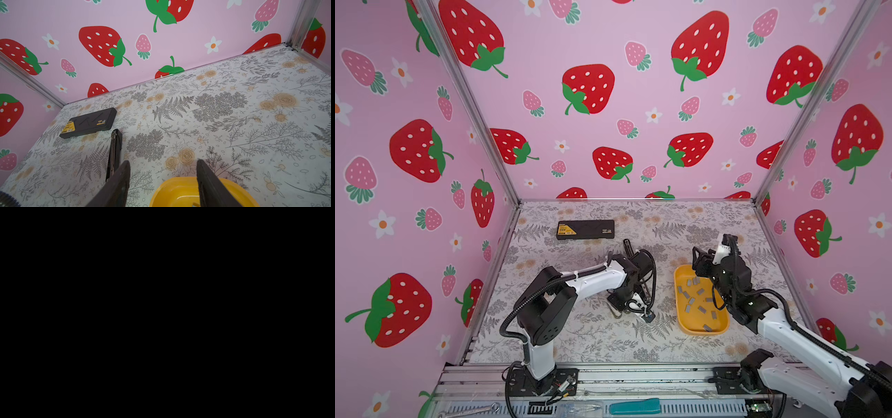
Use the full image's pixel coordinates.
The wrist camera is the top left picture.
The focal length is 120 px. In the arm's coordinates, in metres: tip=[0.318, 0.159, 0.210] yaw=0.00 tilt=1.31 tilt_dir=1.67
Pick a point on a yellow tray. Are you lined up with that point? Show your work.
Yellow tray: pixel (178, 190)
Where the gripper would land, going straight down: (199, 205)
Error right in the image ≈ -0.029 m
Error up in the image ≈ 0.019 m
Image right, in the arm's axes = (cos(yaw), sin(yaw)) = (cos(0.00), sin(0.00)) = (1.000, 0.000)
Image up, in the arm's axes = (-sin(yaw), cos(yaw)) = (0.000, 1.000)
Move = error right × image right + error up × image up = -0.029 × (1.000, 0.000) + 0.019 × (0.000, 1.000) = (-0.029, 0.019) m
Target = tip + move = (0.318, 0.159) + (-0.029, 0.019) = (0.289, 0.178) m
Distance to move = √((-0.029)² + 0.019²) = 0.035 m
Lined up (within 0.02 m)? 0.035 ≥ 0.02, so no
